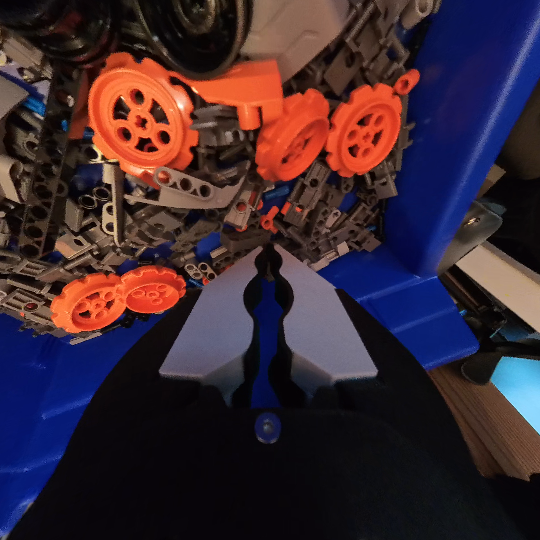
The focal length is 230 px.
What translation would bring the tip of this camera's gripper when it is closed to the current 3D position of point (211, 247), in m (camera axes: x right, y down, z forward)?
(-0.039, 0.000, 0.000)

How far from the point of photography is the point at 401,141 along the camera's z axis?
0.395 ft

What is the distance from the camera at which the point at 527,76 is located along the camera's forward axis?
0.081m

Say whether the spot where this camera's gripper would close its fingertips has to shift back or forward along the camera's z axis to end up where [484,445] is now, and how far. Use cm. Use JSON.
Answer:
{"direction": "forward", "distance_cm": 13.8}

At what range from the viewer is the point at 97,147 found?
93 millimetres

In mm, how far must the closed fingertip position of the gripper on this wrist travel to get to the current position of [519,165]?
193

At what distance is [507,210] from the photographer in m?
0.199

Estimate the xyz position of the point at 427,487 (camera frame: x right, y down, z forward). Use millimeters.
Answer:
(29, 39, 41)

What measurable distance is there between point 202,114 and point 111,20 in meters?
0.030

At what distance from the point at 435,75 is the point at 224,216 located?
118 mm

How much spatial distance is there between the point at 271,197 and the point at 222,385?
101 mm

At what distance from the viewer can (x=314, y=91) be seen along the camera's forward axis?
86 millimetres

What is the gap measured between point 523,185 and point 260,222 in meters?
0.226

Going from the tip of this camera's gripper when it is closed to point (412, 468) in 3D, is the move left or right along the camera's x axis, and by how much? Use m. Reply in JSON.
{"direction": "right", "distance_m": 0.027}

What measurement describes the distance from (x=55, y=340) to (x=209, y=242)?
0.137 metres

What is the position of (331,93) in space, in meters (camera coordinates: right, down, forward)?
(0.028, -0.082, 0.105)

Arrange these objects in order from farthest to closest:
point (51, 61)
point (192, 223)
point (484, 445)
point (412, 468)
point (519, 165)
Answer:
point (484, 445), point (519, 165), point (192, 223), point (51, 61), point (412, 468)

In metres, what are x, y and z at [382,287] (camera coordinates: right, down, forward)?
(0.081, 0.013, 0.162)

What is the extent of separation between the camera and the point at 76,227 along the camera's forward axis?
94mm

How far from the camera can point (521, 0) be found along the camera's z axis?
2.84 inches

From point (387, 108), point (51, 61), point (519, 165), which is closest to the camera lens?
point (51, 61)

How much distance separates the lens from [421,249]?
148 millimetres

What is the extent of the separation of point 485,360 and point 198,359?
0.455 metres

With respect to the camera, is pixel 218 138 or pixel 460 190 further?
pixel 460 190

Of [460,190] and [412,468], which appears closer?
[412,468]

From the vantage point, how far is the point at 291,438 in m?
0.047
